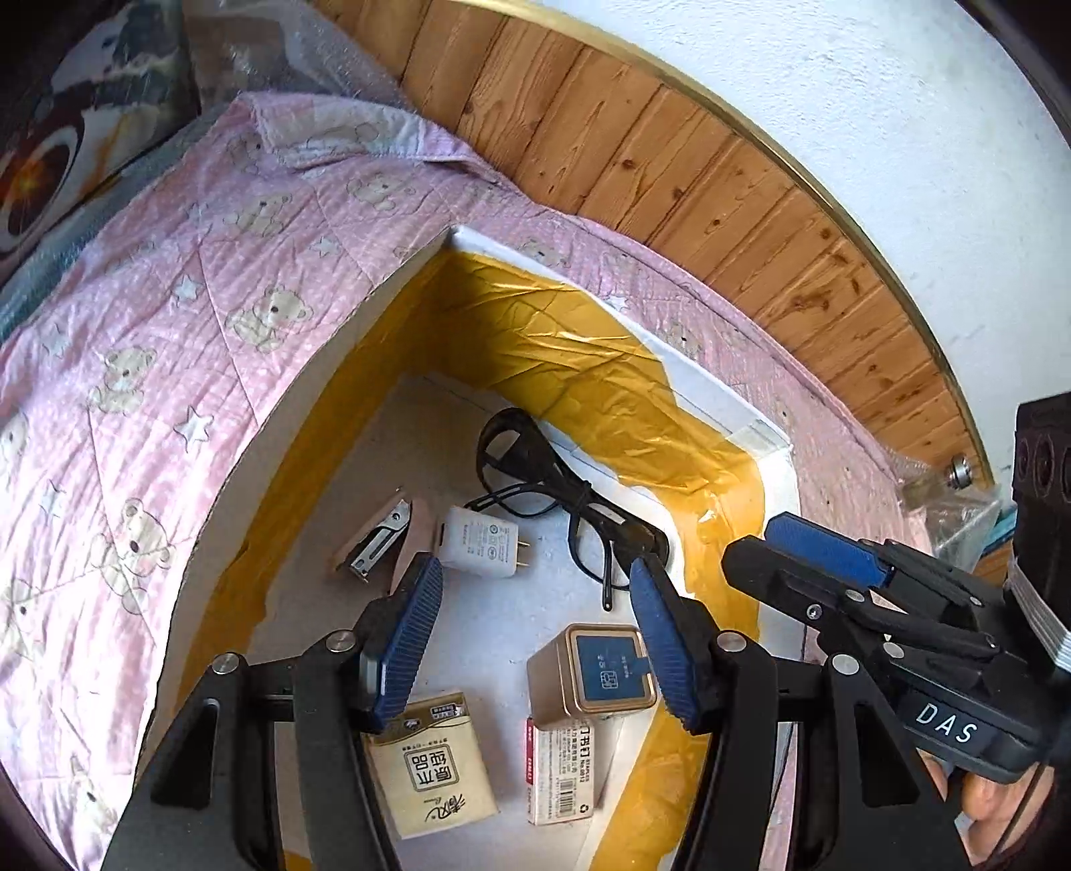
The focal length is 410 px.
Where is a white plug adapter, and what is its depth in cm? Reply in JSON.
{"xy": [479, 540], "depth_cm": 21.6}
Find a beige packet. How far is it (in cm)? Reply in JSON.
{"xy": [436, 763], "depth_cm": 15.1}
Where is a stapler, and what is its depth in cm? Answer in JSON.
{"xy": [373, 543], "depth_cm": 19.2}
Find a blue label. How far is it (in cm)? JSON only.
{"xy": [596, 675], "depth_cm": 17.4}
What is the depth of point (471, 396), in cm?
26.1
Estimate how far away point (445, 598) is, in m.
0.214
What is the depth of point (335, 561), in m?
0.180
